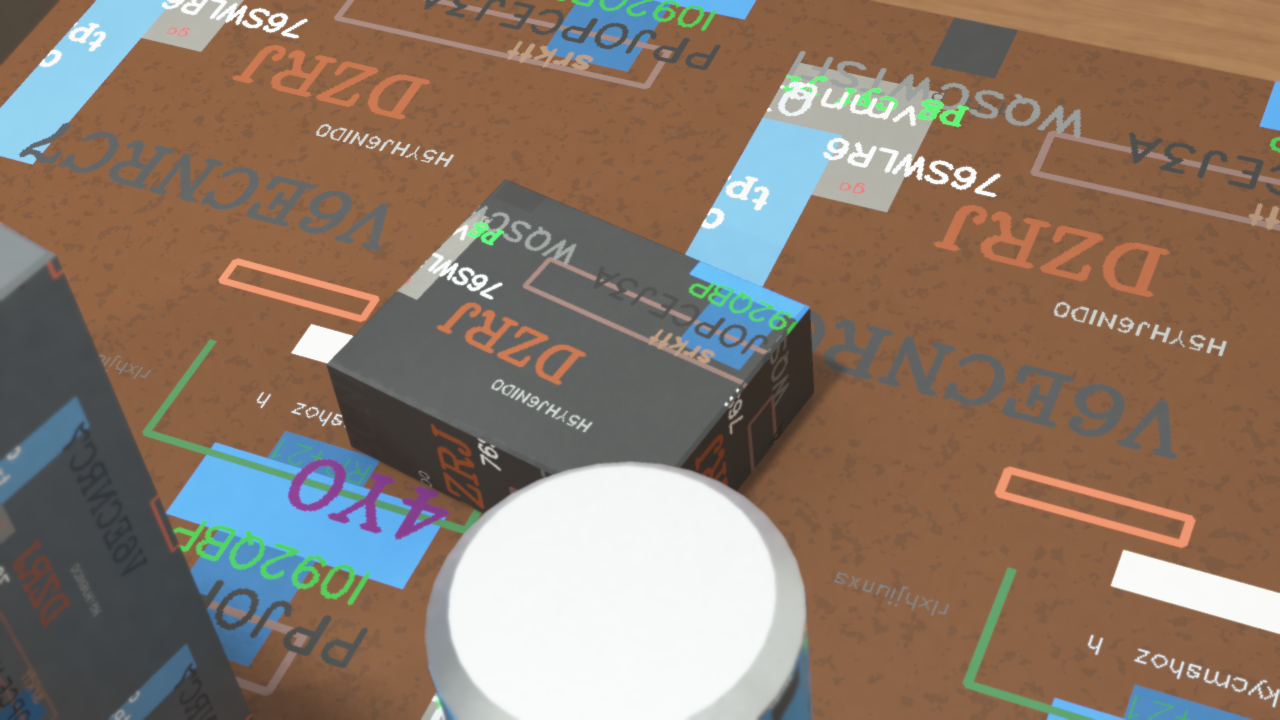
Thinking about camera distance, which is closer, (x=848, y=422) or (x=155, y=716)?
(x=155, y=716)

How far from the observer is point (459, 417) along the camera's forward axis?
0.455 metres

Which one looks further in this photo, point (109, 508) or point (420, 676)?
point (420, 676)

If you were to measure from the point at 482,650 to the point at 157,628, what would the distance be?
0.078 m

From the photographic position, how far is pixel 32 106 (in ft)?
1.913

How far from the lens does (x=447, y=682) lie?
0.290 metres

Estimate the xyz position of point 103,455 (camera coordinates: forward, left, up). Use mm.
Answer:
(315, 79, -14)

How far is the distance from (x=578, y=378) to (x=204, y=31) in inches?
7.89

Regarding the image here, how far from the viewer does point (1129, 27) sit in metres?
1.865

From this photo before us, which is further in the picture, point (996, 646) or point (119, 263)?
point (119, 263)

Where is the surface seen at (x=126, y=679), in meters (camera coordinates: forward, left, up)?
(0.343, 0.082, -0.051)

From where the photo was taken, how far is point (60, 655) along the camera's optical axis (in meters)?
0.327

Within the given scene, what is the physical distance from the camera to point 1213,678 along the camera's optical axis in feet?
1.413

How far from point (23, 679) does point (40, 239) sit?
0.246m

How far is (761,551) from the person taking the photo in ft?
0.972

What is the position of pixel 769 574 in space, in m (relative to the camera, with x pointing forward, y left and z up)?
(0.294, -0.018, -0.029)

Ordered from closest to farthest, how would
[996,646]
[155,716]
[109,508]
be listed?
[109,508] → [155,716] → [996,646]

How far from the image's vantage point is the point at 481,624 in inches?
11.52

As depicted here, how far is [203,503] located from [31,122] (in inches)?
5.90

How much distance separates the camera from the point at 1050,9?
189.1cm

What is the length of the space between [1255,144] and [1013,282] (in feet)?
0.251

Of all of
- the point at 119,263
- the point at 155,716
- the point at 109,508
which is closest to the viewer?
the point at 109,508
